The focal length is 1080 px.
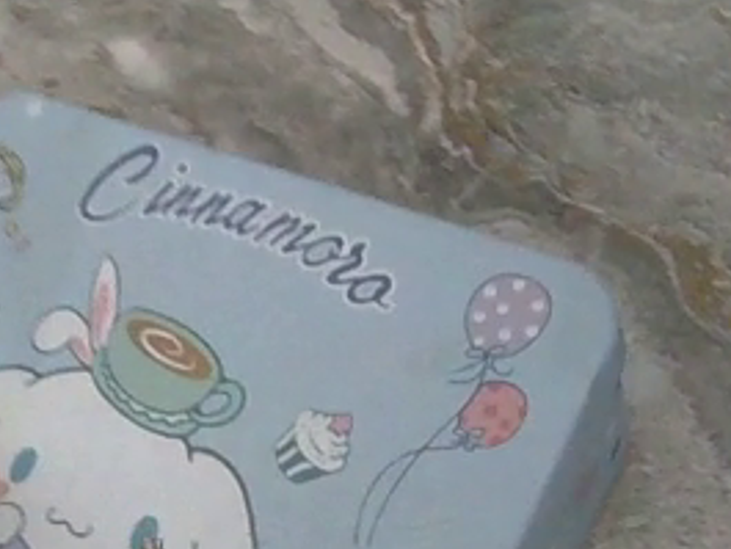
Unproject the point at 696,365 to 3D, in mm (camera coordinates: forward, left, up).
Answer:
(273, -79, -22)

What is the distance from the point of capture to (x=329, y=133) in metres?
0.334

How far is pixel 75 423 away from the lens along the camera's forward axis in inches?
8.83

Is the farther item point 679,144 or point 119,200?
point 679,144

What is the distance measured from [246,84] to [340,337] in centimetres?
15.8

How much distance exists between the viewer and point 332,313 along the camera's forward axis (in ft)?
0.718

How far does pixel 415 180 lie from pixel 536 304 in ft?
0.380

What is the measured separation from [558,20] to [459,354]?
0.155m

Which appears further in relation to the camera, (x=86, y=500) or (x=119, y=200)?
(x=119, y=200)

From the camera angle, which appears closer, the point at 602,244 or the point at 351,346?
the point at 351,346

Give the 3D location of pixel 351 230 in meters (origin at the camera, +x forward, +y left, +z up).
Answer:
(0.226, 0.003, 0.009)

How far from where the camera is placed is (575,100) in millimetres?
315

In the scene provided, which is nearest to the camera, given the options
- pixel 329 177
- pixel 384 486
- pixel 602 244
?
pixel 384 486

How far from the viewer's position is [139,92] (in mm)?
363

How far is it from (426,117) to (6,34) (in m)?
0.172

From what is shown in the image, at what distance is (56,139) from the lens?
0.260m

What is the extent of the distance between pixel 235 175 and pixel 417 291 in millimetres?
52

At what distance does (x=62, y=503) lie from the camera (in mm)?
217

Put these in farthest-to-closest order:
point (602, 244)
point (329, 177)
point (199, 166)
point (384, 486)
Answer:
point (329, 177) > point (602, 244) > point (199, 166) > point (384, 486)

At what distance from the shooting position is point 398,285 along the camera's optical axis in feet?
0.713

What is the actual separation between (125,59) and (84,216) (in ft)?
0.458

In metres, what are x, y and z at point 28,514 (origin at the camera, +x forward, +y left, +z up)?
(0.218, 0.071, -0.051)

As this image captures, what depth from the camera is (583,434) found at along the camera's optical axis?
207 millimetres
